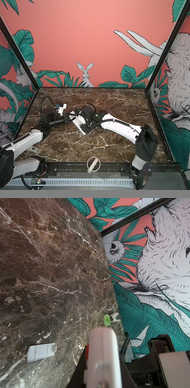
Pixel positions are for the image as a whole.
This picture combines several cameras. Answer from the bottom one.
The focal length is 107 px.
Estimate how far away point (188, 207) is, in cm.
61.1
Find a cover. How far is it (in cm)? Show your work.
Position in the image: (41, 351)
Opposite edges: (26, 354), (56, 349)
Size in pixels = √((56 − 26)² + (354 − 349)²) = 30 px
True size ≈ 6.0 cm
Depth = focal length × true size ÷ size in pixels = 107 × 6.0 ÷ 30 = 21.4 cm
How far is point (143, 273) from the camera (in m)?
0.73
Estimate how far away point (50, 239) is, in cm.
31.5
